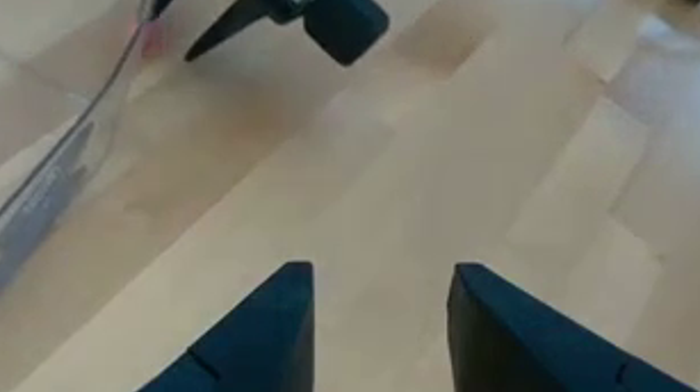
<question>In this picture, how far from the camera is pixel column 669, row 99? No need to be exact.</question>
<answer>23 inches.</answer>
<question>How far is pixel column 201, row 390 from where the picture was taken? No need to be exact.</question>
<answer>3 inches.</answer>
<question>Work out how far pixel column 600, row 270 is from the camera's viewpoint. No need to be exact.</question>
<answer>19 inches.</answer>
<question>Check whether the distance from the camera to pixel column 653, row 370 exceeds 2 inches.</question>
<answer>Yes.</answer>
<question>Next, the distance between pixel column 491, row 49 and pixel column 238, row 12. No need to be exact.</question>
<answer>9 inches.</answer>
